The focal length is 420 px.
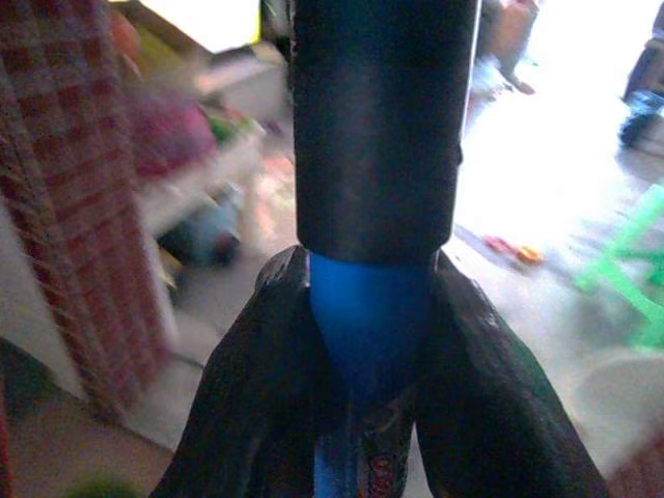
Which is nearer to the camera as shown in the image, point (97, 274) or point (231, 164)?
point (97, 274)

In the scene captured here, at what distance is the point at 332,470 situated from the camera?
0.081 m

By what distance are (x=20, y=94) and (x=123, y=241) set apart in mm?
283

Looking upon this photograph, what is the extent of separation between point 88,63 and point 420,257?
62.5cm

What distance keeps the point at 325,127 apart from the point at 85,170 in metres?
0.632

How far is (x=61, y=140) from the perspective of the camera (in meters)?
0.534

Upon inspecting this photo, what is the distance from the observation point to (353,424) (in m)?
0.073

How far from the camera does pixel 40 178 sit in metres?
0.522

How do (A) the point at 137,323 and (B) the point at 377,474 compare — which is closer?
(B) the point at 377,474

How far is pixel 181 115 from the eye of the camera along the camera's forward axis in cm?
86.9

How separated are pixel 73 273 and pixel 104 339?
16.9 cm

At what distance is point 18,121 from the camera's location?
0.475 m

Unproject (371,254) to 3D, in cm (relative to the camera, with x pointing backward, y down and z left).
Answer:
(-5.8, 0.1, -0.5)

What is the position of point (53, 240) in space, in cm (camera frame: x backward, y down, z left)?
(-56.4, -0.8, 37.0)

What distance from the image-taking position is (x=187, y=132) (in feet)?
2.869

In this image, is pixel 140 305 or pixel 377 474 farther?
pixel 140 305

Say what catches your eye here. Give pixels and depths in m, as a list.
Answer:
- blue handle [368,332]: 0.063 m

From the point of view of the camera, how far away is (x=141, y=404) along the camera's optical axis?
884 millimetres
